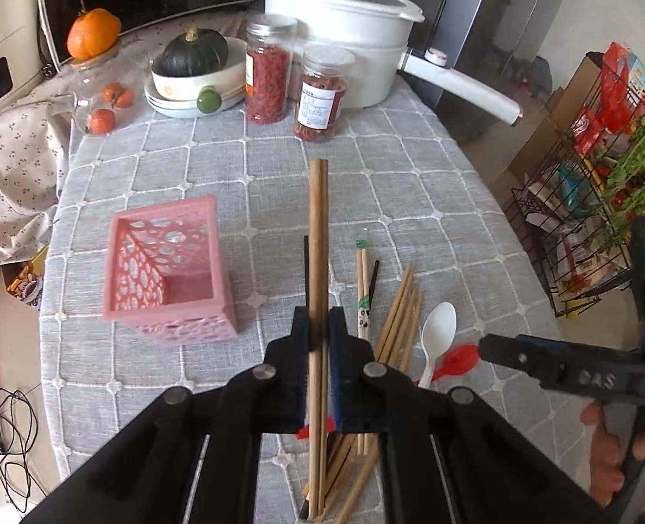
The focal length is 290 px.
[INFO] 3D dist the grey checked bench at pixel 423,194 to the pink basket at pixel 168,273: 0.297 metres
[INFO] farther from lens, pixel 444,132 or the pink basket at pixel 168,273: pixel 444,132
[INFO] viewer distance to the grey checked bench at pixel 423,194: 0.331 metres
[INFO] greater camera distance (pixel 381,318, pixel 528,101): pixel 528,101
